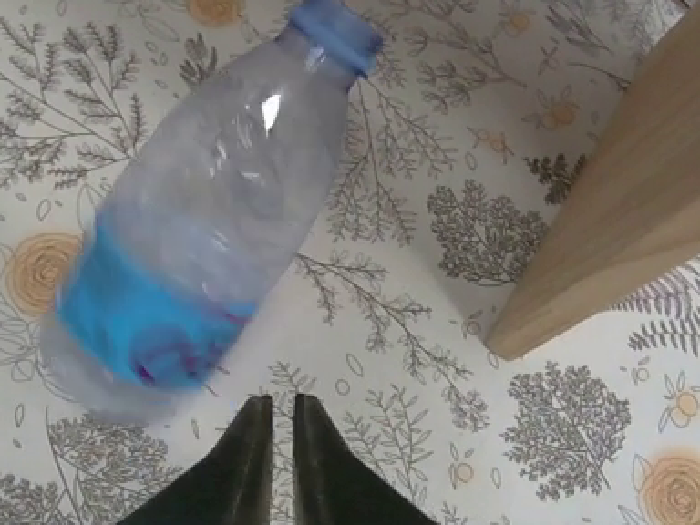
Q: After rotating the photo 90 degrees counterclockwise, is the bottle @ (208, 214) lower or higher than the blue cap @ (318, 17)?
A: lower
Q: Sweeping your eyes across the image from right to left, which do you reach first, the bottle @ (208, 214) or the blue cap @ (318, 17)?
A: the blue cap
